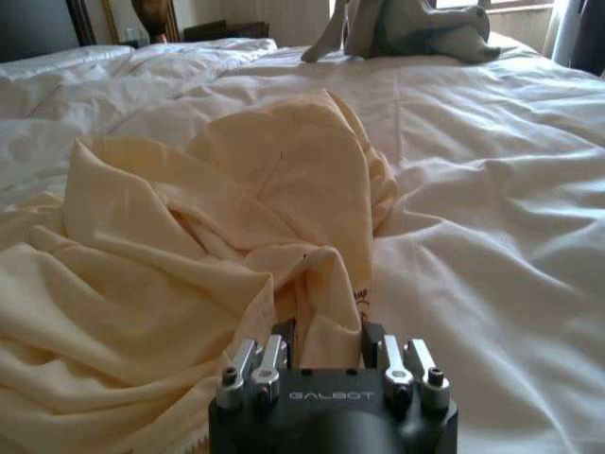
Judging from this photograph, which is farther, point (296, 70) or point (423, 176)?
point (296, 70)

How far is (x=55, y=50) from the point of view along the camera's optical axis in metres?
1.573

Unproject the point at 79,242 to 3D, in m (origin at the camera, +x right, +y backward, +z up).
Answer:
(-0.183, -0.247, -0.006)

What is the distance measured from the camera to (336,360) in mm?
185

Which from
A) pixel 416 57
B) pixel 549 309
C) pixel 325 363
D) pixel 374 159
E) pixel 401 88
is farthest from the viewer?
pixel 416 57

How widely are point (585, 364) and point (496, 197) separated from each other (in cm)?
16.3

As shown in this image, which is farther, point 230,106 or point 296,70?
point 296,70

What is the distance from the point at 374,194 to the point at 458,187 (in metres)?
0.102

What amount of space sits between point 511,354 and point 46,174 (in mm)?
693

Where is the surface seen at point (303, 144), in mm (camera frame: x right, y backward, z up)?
(-2, -338, 73)

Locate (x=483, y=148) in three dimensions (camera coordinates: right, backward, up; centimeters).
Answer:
(24.5, -42.1, 8.8)

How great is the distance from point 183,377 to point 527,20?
4640 mm

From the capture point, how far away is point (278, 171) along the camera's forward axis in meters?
0.331

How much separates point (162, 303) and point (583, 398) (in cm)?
27.3

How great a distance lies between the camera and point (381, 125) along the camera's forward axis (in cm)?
53.3

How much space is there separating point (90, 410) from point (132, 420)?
23 mm

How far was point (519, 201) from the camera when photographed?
319mm

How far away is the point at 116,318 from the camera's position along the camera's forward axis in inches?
8.29

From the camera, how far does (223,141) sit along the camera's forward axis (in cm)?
37.0

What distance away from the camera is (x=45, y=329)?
0.612 ft

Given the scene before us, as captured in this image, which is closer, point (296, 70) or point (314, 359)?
point (314, 359)

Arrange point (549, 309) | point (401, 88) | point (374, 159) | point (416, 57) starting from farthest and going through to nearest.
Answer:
point (416, 57), point (401, 88), point (374, 159), point (549, 309)

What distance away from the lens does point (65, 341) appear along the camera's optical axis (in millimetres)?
187
